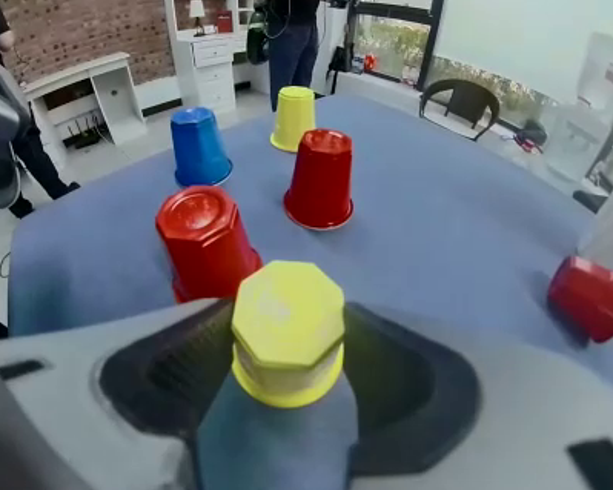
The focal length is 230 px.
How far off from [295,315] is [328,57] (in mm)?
2654

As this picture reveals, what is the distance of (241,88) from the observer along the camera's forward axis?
8.177ft

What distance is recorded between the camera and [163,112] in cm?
198.4

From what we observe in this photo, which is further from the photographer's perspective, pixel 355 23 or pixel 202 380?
pixel 355 23

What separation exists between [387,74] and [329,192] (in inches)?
99.69

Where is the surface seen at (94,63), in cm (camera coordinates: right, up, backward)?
(-173.3, 136.7, -105.2)

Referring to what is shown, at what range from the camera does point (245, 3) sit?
164.7 centimetres

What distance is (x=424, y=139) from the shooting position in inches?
14.61

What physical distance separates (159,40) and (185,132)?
2618 millimetres

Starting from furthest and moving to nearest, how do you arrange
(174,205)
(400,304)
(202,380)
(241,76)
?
(241,76) > (400,304) > (174,205) > (202,380)

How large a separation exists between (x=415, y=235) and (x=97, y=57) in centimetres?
277.6

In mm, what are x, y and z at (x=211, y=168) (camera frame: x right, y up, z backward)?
(-109, 84, -239)

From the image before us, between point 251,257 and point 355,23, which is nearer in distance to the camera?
point 251,257

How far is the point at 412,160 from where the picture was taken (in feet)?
1.055

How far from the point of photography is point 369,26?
65.70 inches

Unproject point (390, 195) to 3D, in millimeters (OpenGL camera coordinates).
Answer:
(102, 56, -267)

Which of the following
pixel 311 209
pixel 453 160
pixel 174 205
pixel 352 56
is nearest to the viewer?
pixel 174 205

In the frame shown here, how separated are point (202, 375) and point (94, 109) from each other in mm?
2739

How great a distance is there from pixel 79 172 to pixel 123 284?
210.4 cm

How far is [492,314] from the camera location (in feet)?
0.598

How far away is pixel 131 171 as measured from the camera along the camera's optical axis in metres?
0.258

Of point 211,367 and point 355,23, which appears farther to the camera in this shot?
point 355,23

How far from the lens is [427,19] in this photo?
1.287m
